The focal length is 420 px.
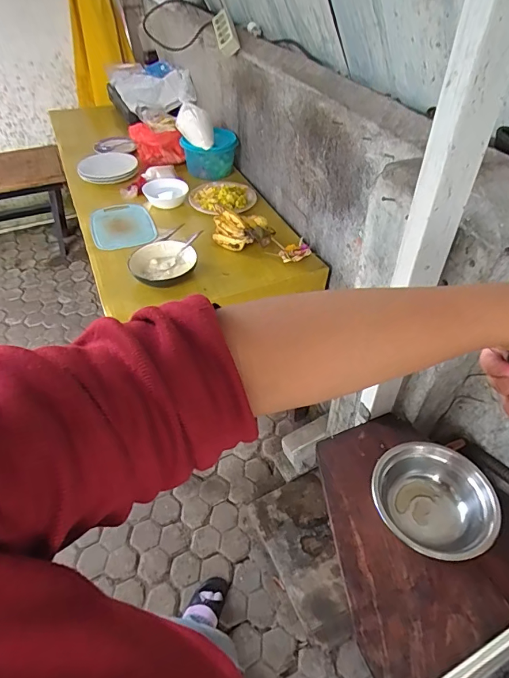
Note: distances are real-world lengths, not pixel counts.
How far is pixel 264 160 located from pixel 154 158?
42.5 cm

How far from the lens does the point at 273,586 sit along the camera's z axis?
1247 mm

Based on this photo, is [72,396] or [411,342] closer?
[72,396]

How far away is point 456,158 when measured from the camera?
0.478 m

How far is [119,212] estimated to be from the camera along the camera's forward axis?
51.59 inches

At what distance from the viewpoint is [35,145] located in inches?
84.86

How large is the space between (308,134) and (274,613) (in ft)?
4.376

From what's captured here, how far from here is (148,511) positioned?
140.6 cm

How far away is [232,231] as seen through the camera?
1.158 m

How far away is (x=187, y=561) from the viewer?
1310mm

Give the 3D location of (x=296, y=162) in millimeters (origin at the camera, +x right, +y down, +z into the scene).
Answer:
(120, -501, 1174)

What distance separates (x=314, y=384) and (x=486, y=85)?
1.238ft

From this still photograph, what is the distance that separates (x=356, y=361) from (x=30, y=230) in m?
2.629

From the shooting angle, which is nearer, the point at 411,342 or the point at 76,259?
the point at 411,342

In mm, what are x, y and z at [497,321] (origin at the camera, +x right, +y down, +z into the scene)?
(161, -12, 276)

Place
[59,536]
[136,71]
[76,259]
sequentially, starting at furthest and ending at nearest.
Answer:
[76,259] > [136,71] > [59,536]

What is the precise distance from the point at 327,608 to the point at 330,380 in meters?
1.182

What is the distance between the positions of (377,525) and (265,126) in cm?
115.4

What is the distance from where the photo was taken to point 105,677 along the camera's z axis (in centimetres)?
18.6

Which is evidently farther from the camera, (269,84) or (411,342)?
(269,84)

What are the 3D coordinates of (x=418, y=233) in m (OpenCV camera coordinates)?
(0.216, -0.139, 0.547)

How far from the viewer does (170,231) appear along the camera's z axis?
127.9cm

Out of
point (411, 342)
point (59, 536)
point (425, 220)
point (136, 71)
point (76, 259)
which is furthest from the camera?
point (76, 259)
